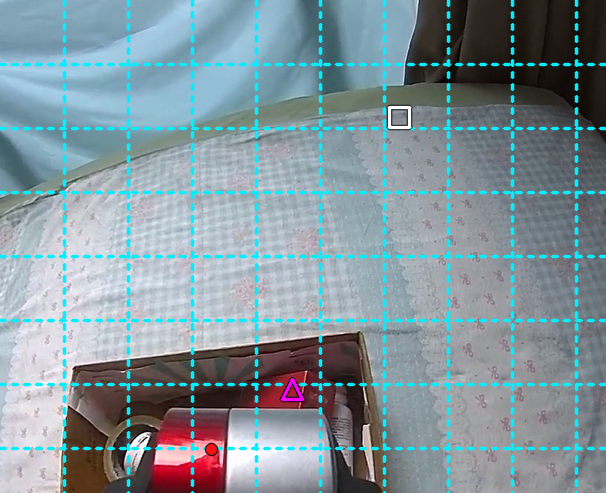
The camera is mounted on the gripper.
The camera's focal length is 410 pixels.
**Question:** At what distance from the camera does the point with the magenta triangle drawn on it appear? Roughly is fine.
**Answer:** 35 centimetres

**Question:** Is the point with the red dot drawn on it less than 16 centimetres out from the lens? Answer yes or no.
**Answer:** Yes

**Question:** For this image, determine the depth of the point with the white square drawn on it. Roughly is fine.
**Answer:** 68 centimetres

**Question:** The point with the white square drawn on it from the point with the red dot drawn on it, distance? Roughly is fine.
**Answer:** 69 centimetres

